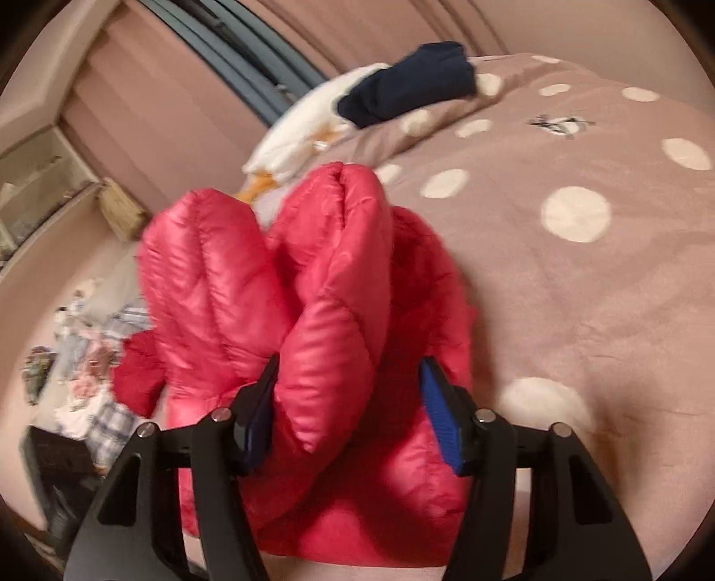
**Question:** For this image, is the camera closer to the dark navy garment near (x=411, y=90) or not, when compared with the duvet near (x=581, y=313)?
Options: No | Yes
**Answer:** No

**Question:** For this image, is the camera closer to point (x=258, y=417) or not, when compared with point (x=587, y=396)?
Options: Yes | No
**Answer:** Yes

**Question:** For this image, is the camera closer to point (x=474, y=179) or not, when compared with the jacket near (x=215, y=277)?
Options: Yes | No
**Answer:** No

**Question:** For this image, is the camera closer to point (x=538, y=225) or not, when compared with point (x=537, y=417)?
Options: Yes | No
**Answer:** No

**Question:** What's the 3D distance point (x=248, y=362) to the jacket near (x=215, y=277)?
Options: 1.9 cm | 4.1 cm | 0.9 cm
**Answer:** 4.1 cm

